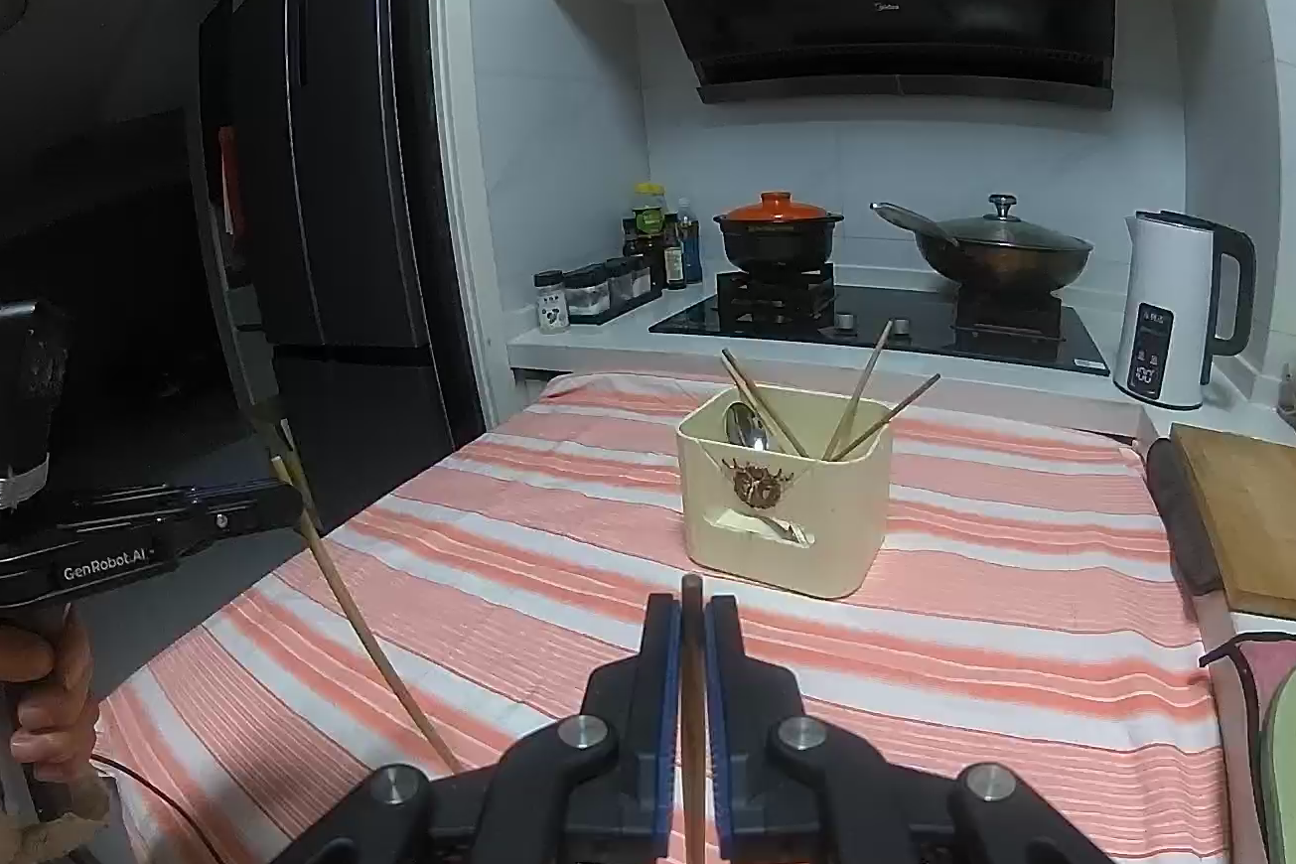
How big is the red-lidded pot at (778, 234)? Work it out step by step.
Physical size ≈ 22.0 cm
Edge pixels: (717, 216), (830, 254)
Apparent size = √((830 - 717)² + (254 - 216)²) = 119 px
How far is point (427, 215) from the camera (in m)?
0.944
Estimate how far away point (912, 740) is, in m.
0.337
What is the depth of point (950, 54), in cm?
91.0
